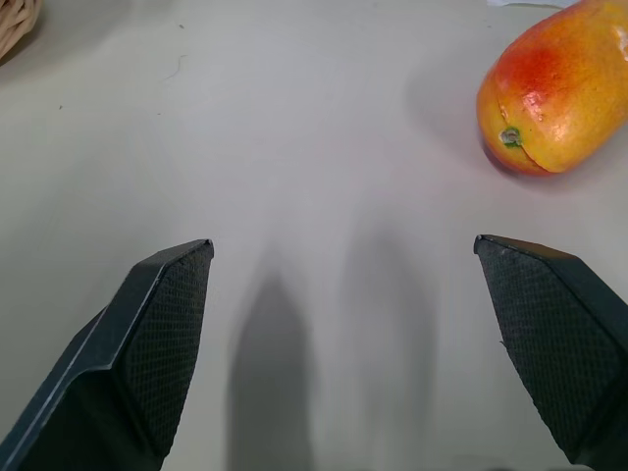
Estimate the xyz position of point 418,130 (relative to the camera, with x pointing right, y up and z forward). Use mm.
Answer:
(55, 53, 194)

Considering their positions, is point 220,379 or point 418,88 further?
point 418,88

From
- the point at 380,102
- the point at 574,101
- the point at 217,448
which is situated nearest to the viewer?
the point at 217,448

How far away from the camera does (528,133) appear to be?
0.150 m

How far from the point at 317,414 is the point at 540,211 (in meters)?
0.126

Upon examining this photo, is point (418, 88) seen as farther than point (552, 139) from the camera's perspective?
Yes

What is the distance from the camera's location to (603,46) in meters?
0.148

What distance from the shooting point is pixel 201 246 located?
95mm

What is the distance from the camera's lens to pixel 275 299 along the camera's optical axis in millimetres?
128

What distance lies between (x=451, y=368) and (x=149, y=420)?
0.086 meters

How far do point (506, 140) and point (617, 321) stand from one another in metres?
0.112

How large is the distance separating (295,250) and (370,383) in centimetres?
5.3

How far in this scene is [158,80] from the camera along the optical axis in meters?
0.218

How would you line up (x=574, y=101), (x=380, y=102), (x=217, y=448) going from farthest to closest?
(x=380, y=102)
(x=574, y=101)
(x=217, y=448)

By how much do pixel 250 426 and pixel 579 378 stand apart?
0.077 metres

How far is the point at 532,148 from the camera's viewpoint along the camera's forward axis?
15.0 cm

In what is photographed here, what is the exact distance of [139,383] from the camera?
61 mm

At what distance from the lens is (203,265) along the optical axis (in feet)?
0.311

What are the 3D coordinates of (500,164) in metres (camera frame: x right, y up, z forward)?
(0.090, 0.033, 0.181)

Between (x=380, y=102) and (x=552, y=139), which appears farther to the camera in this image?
(x=380, y=102)

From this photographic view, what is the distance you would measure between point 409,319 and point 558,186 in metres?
0.105

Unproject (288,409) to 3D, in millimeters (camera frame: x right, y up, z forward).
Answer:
(-5, -48, 107)

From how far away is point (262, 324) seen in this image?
0.122m
